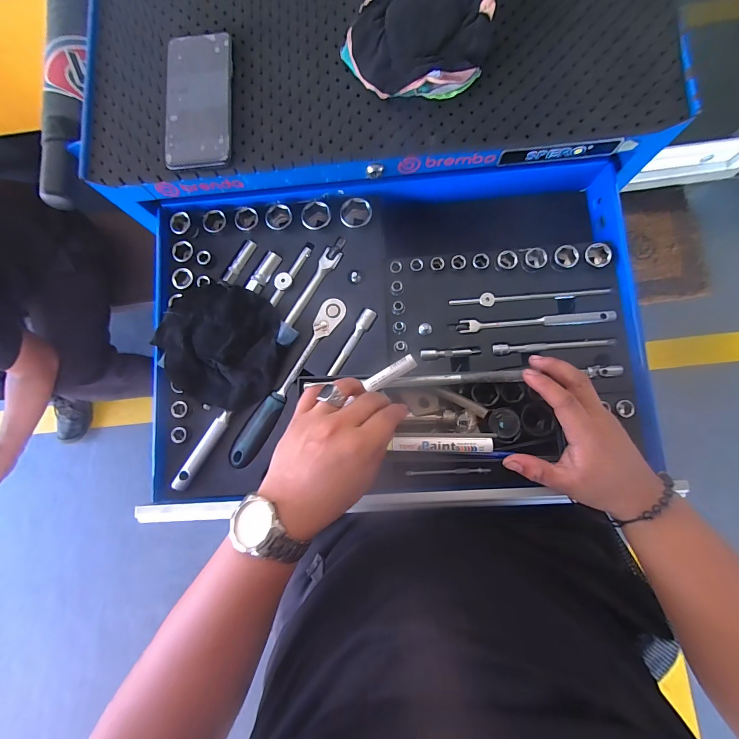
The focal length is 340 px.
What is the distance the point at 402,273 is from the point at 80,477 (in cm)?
163.3

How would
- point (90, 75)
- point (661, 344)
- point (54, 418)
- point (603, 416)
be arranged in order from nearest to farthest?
point (603, 416), point (90, 75), point (54, 418), point (661, 344)

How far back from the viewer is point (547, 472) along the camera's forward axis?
0.323 m

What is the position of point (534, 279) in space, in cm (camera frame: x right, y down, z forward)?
(20.6, -11.3, 42.9)

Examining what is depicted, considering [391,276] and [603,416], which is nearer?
[603,416]

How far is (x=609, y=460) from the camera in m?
0.313

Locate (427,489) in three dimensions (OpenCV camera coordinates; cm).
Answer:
(7.0, 14.4, 41.1)

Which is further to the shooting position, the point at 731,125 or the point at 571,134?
the point at 731,125

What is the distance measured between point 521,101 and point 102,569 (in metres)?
1.965

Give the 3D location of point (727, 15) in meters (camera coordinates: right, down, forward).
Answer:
(1.334, -1.320, 1.279)

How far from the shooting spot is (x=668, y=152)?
1.279m

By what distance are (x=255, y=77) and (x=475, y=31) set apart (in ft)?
0.801

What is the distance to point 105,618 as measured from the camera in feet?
4.652

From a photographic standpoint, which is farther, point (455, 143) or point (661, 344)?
point (661, 344)

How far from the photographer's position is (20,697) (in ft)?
4.399

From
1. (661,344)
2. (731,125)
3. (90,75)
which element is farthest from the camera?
(661,344)

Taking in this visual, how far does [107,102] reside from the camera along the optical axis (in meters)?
0.402

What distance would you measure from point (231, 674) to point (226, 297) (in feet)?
1.255

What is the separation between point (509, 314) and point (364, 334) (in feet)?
0.597

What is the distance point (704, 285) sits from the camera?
1228mm

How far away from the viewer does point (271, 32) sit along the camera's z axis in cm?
40.1

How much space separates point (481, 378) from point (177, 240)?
16.55 inches

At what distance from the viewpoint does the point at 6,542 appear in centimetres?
136.0
